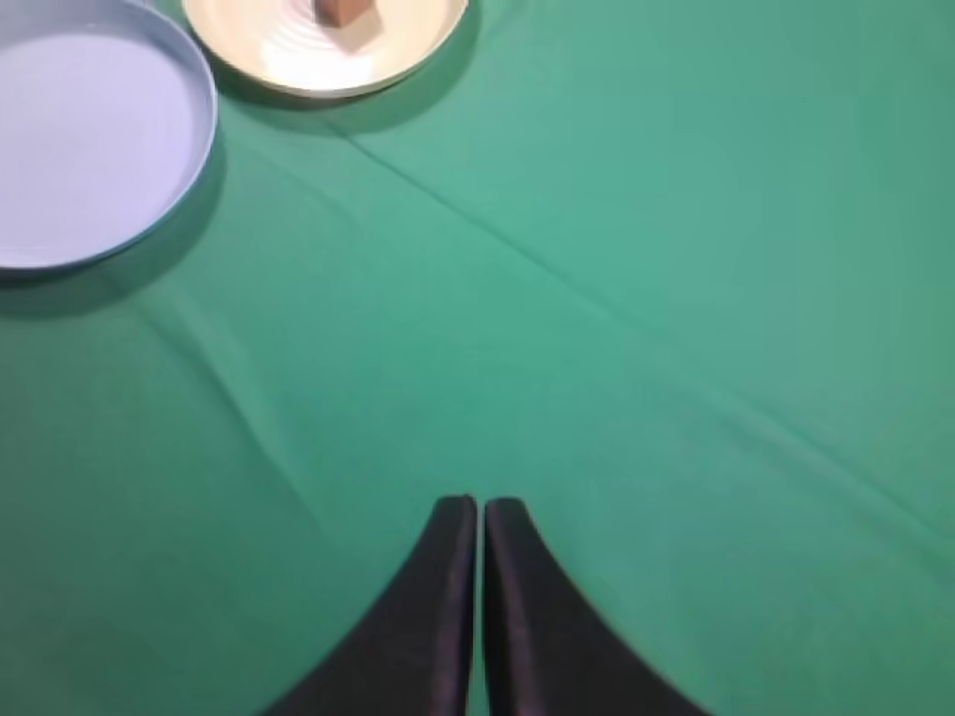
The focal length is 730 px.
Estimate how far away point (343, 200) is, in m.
0.460
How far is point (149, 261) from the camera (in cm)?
43.4
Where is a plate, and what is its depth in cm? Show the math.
Location: (273, 41)
Edge pixels: (209, 49), (437, 49)
Span in the image = 437 − 209 = 228 px
Real span ≈ 14.3 cm
Depth = focal length × real span / span in the image = 730 × 14.3 / 228 = 45.8 cm
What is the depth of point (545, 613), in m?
0.081
